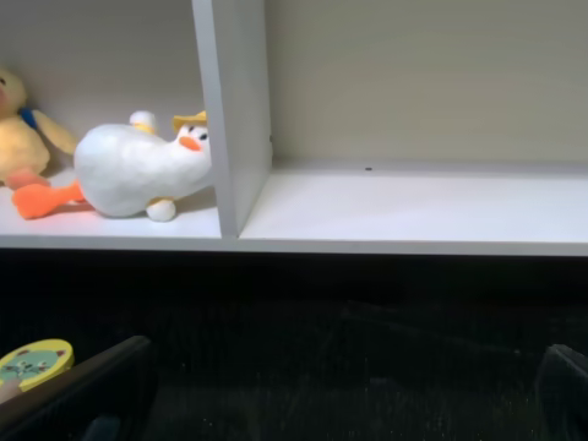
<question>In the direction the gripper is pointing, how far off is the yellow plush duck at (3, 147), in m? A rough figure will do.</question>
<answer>0.27</answer>
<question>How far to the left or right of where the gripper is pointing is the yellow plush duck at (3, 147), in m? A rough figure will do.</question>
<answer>0.35 to the left</answer>
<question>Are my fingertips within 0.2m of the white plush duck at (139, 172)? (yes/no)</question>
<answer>No.</answer>
